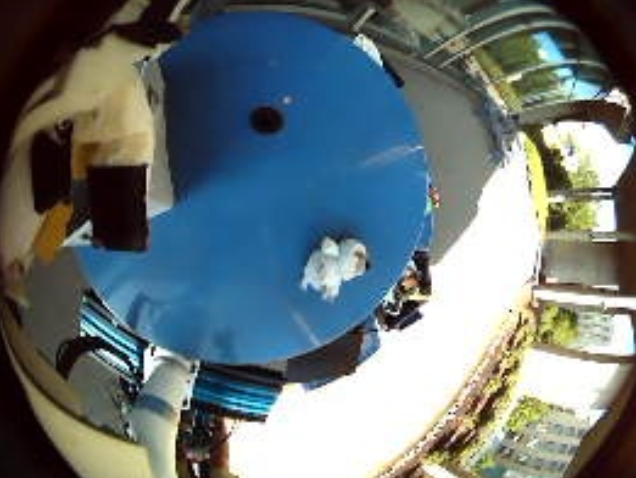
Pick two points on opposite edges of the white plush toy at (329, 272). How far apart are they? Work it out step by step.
Actual size: about 12.6 cm
Edge pixels: (316, 290), (355, 240)
Apparent size = sqrt((355 - 316)^2 + (290 - 240)^2) = 63 px
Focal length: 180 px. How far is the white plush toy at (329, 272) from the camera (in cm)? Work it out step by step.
Distance from the camera = focal length * actual size / apparent size = 180 * 12.6 / 63 = 36.0 cm
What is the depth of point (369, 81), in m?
0.459
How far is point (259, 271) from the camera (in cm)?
35.6
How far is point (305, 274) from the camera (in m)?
0.375
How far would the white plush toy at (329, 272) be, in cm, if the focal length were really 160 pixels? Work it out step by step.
Distance from the camera = focal length * actual size / apparent size = 160 * 12.6 / 63 = 32.0 cm
